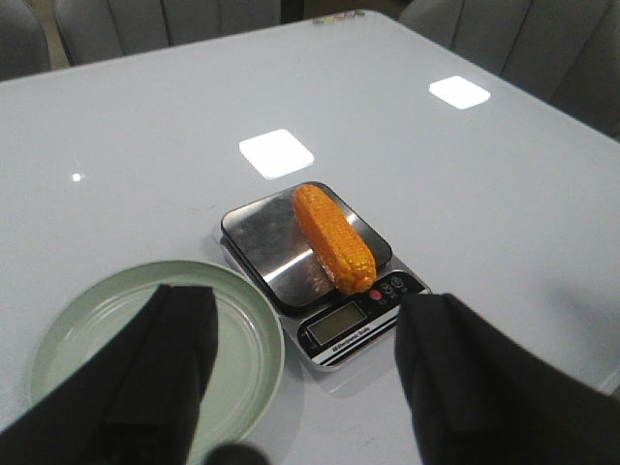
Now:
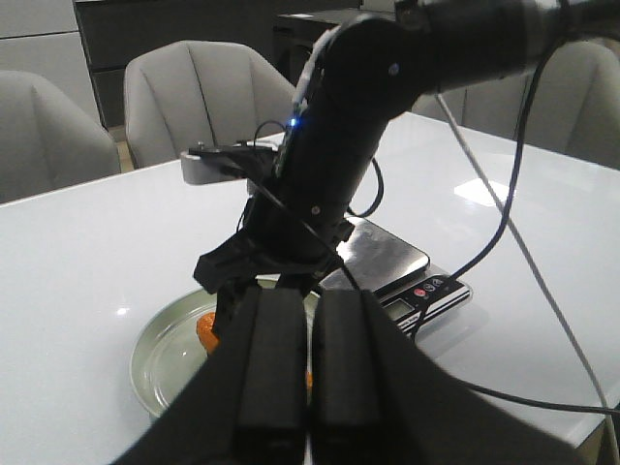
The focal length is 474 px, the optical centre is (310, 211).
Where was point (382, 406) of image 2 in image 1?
on the gripper
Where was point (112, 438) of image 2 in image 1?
out of view
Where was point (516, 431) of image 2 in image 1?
on the gripper
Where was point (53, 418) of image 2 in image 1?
out of view
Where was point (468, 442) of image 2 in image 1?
on the gripper
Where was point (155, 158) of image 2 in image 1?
[92, 46]
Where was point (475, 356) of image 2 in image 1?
hidden
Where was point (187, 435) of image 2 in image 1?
on the gripper
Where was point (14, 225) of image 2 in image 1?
out of view
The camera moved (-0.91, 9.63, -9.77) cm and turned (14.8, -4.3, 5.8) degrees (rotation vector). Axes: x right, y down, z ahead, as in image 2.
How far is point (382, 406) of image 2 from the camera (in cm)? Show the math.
In image 1: it moves with the camera, so can't triangulate
Depth ≈ 7.9 cm
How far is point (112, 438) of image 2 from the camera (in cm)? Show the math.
In image 1: out of view, so can't triangulate
Depth ≈ 39.1 cm
